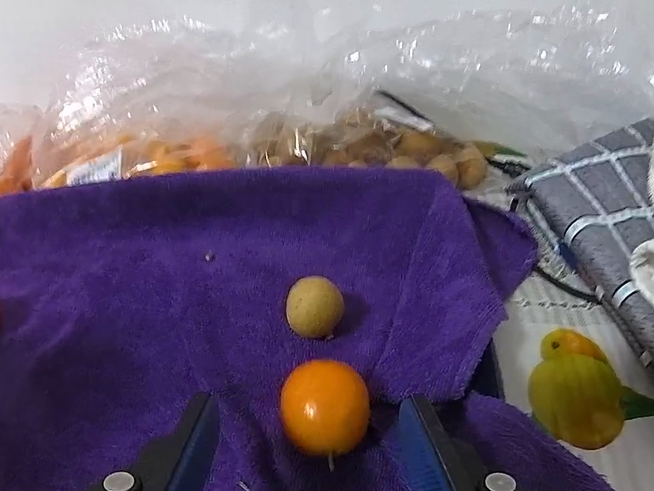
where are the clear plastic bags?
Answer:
behind the purple cloth
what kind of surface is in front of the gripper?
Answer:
it's a purple cloth, a bit like a towel, with some creases in it.
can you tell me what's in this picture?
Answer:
a gripper reaches toward a shiny orange fruit and a small round tan one on a purple cloth, with clear bags of more produce behind and a grey checked cloth to the right.
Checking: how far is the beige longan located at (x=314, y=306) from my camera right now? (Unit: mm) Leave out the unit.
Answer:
167
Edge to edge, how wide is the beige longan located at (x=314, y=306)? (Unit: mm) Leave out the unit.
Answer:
24
